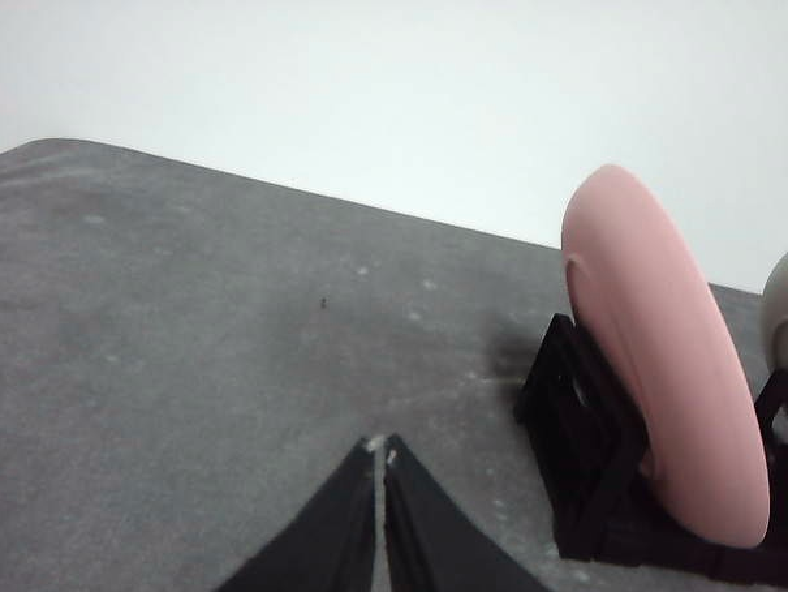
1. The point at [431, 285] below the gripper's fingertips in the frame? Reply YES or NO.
NO
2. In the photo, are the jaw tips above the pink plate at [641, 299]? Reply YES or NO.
NO
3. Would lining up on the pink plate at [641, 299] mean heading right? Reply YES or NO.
YES
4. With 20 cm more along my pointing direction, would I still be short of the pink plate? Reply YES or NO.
NO
